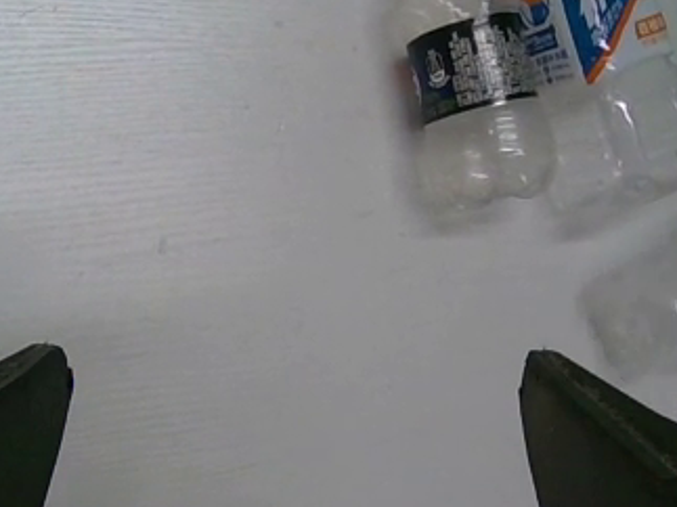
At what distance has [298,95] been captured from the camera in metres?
0.400

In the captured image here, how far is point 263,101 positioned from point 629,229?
0.233 metres

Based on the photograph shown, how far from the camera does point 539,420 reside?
139mm

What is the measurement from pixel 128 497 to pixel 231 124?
0.178 m

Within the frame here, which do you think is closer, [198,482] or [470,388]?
[198,482]

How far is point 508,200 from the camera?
0.451 meters

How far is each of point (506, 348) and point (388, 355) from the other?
2.84 inches

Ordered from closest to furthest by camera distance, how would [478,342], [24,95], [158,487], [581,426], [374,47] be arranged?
[581,426] < [24,95] < [158,487] < [374,47] < [478,342]

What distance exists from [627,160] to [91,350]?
269mm

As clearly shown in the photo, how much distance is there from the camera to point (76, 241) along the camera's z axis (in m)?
0.359

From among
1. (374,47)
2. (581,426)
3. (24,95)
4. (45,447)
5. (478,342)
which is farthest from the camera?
(478,342)

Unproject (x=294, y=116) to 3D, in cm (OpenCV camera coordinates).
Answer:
(-2.1, -6.6, 39.9)

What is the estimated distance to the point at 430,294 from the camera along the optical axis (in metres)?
0.431

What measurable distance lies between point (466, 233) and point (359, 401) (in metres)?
0.105

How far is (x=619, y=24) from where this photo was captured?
398mm

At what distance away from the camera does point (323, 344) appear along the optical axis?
0.407m

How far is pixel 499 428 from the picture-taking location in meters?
0.449

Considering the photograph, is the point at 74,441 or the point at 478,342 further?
the point at 478,342

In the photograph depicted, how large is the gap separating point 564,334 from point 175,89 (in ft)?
0.829

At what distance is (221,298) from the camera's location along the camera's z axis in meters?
0.386

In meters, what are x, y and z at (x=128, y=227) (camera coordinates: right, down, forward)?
(-0.094, -0.012, 0.368)

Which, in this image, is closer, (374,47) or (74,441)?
(74,441)

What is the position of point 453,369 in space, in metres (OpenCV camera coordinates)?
(0.061, 0.062, 0.438)
